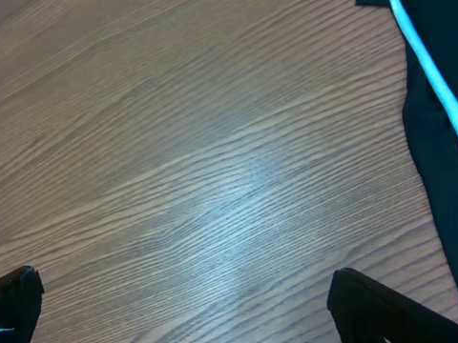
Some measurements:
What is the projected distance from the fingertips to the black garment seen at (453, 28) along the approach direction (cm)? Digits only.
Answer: 27.3
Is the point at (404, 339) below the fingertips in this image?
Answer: yes
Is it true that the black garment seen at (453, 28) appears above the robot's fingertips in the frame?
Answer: yes
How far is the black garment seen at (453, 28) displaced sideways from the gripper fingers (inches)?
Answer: 10.6 to the right
